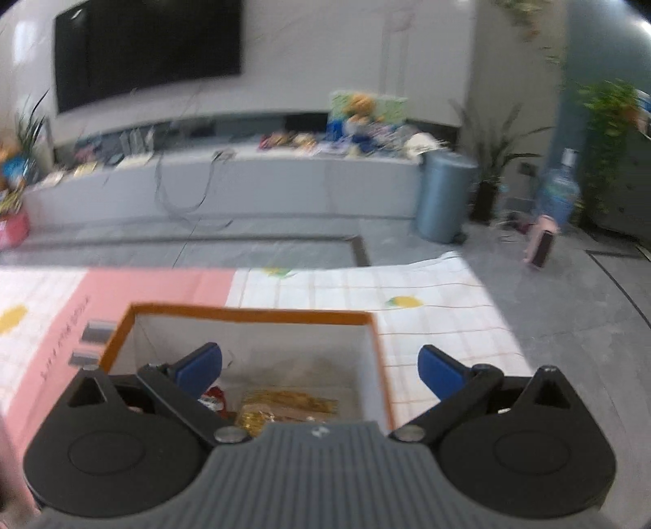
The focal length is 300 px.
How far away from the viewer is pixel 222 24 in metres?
1.010

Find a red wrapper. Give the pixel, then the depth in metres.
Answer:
(214,401), 0.249 metres

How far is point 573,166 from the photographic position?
1.459m

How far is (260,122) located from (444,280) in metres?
1.406

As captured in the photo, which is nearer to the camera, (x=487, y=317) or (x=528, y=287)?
(x=487, y=317)

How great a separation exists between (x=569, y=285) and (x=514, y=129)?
1024mm

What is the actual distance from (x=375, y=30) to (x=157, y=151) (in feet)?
4.405

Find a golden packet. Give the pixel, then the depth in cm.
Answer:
(285, 409), 25.1 cm

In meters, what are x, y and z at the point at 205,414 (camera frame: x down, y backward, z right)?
(0.034, -0.064, -0.028)

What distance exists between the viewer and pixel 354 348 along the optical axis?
0.253 m

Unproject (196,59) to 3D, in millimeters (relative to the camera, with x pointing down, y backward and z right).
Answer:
(-1046, -1108, -618)

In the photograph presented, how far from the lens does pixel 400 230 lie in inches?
56.60

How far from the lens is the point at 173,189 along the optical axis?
1355 mm

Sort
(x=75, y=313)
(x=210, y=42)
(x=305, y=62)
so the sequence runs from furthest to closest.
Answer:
(x=305, y=62), (x=210, y=42), (x=75, y=313)

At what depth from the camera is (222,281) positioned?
1.411ft

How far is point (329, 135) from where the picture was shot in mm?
1497

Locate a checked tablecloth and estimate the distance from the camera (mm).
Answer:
(427, 293), 434 mm

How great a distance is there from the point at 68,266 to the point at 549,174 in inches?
113.58

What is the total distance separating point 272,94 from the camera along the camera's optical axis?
1.352 metres

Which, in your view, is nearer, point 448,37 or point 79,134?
point 448,37
